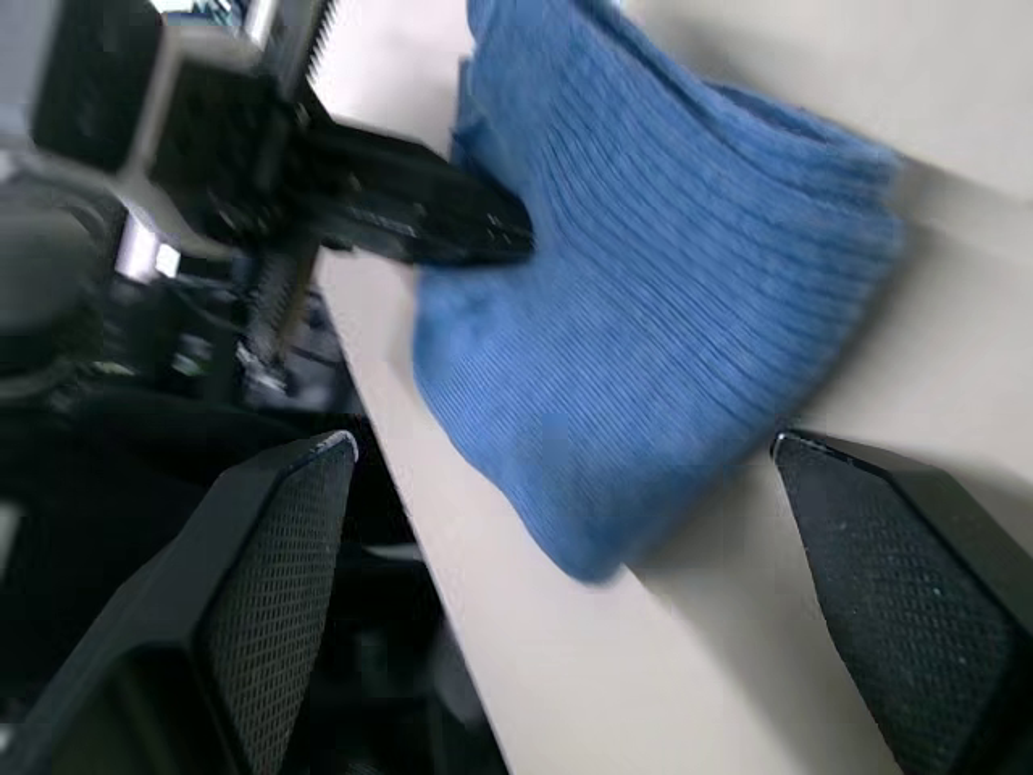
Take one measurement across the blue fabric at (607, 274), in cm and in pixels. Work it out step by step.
Actual size ≈ 9.1 cm
Edge pixels: (498, 484), (707, 83)
Size in the image = √((707 − 498)² + (484 − 83)²) = 452 px
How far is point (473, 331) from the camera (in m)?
0.167
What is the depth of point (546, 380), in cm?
13.6
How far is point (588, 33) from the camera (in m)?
0.118
